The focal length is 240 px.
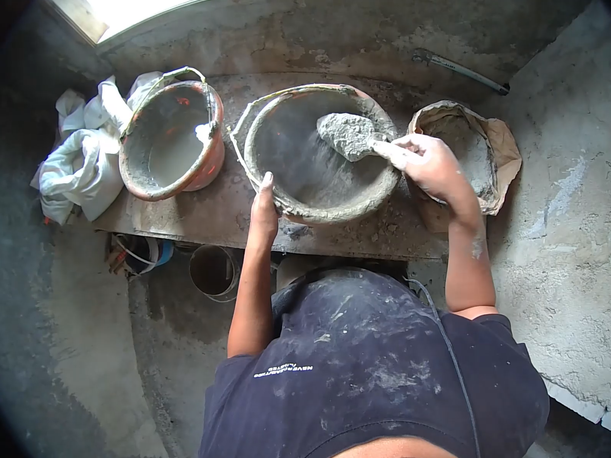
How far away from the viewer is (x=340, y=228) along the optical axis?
23.18 inches

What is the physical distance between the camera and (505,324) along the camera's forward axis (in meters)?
0.24

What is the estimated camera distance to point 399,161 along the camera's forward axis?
0.34 m

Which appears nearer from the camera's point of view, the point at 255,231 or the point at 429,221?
the point at 255,231

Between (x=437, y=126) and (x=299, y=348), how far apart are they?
21.96 inches

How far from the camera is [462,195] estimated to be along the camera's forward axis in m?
0.27

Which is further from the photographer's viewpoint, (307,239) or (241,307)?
(307,239)

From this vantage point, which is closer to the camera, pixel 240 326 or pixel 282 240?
pixel 240 326

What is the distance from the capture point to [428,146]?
0.30 metres

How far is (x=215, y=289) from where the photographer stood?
4.221ft

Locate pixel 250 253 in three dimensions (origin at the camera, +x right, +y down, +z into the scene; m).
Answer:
(-0.099, 0.043, 0.416)

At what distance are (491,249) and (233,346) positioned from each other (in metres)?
0.72

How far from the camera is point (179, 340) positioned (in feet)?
4.54

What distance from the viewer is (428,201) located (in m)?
0.50

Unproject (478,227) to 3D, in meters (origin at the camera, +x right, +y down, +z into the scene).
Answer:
(0.243, -0.004, 0.272)

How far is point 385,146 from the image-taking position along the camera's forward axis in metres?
0.37

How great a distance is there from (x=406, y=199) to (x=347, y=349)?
17.69 inches

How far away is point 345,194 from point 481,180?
355 mm

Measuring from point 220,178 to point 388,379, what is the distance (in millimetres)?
605

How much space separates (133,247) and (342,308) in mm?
1307

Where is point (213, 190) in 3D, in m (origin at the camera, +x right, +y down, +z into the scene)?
(-0.253, -0.106, 0.614)
